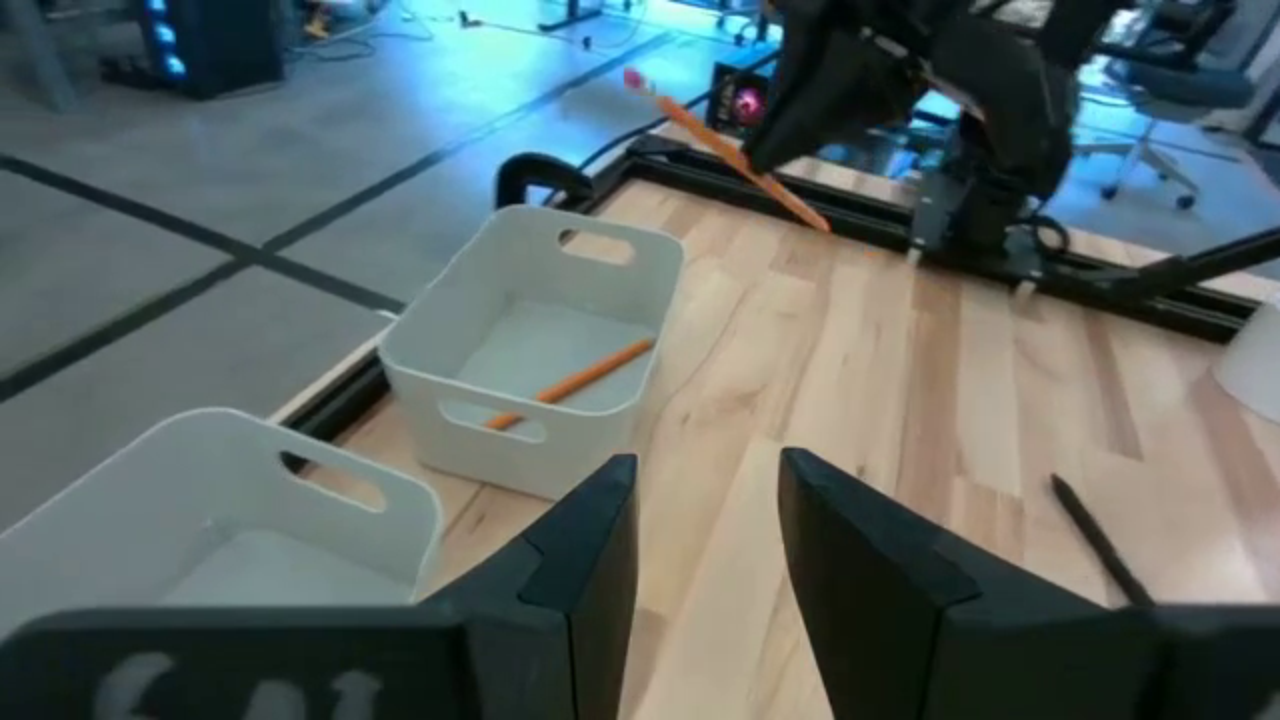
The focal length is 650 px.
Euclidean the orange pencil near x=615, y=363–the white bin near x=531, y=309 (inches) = 3.6
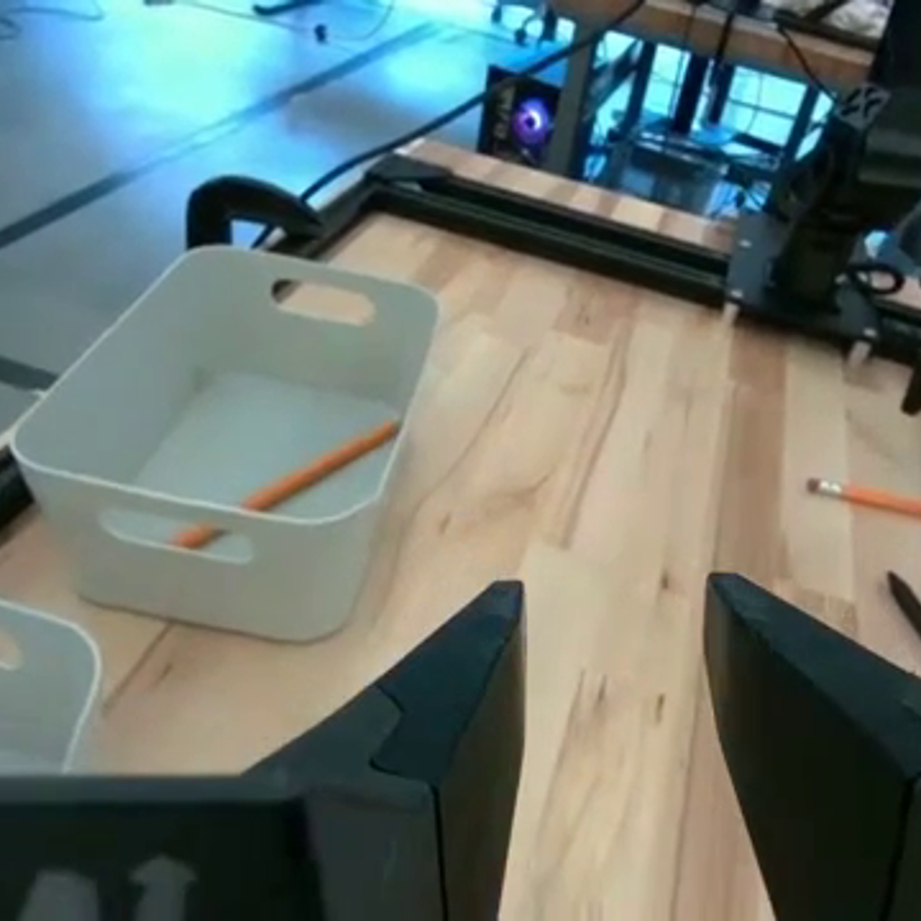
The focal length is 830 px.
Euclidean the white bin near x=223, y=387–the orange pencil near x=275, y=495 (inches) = 4.0
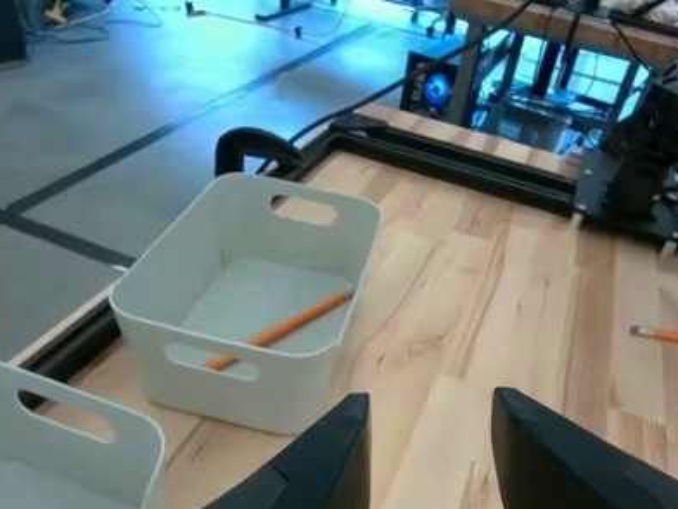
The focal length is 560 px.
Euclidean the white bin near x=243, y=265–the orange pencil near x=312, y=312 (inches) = 3.6
